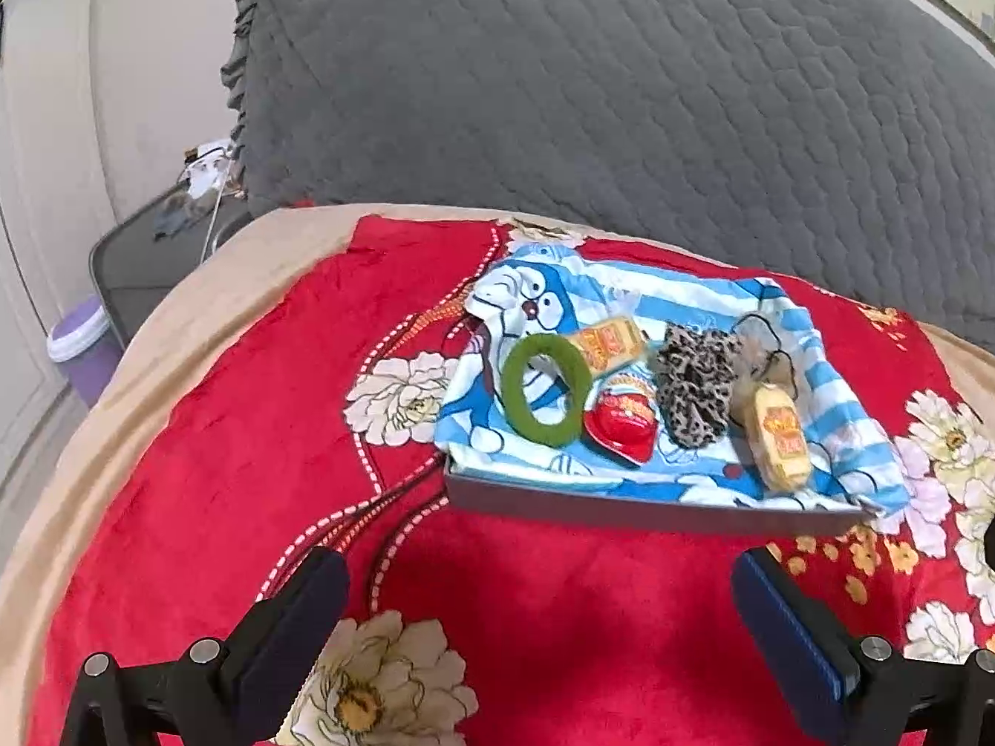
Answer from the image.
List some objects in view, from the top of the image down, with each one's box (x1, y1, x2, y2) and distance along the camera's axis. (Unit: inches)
- blue striped cloth: [435, 244, 910, 515]; 15.9 in
- yellow packaged bread: [565, 316, 646, 379]; 14.5 in
- leopard print scrunchie: [656, 324, 742, 449]; 12.9 in
- green ring: [500, 334, 593, 448]; 13.4 in
- red packaged snack: [584, 370, 659, 465]; 11.8 in
- yellow packaged bread: [732, 381, 812, 492]; 12.0 in

